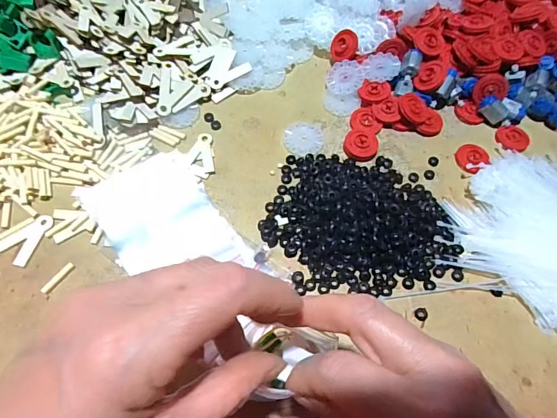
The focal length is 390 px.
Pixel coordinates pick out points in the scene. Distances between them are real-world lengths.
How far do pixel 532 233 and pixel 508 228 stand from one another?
0.060 feet

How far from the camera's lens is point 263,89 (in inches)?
16.28

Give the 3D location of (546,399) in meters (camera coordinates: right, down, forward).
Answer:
(0.195, 0.139, 0.283)

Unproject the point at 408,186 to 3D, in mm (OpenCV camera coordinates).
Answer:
(122, -21, 363)

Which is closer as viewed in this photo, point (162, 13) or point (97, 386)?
point (97, 386)

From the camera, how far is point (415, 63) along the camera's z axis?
0.398 meters

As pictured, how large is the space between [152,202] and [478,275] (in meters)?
0.287

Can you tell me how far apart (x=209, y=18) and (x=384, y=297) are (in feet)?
1.124

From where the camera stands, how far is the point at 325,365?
169 mm

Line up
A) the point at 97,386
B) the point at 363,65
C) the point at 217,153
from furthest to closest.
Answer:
the point at 363,65
the point at 217,153
the point at 97,386

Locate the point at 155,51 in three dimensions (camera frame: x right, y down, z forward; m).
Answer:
(-0.127, -0.163, 0.403)

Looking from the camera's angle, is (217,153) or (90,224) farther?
(217,153)

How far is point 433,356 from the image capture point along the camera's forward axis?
6.28 inches

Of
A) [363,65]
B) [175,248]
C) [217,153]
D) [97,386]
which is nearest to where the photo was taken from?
[97,386]

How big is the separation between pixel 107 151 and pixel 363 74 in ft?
0.873

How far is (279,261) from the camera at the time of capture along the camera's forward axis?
328 mm

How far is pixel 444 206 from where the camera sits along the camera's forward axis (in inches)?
13.93

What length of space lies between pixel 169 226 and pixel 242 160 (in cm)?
9.4

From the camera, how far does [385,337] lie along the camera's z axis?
6.51 inches

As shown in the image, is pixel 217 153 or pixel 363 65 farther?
pixel 363 65

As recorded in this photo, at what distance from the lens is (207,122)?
0.390 meters

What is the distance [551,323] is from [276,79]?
1.097ft

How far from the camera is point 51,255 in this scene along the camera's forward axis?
318mm
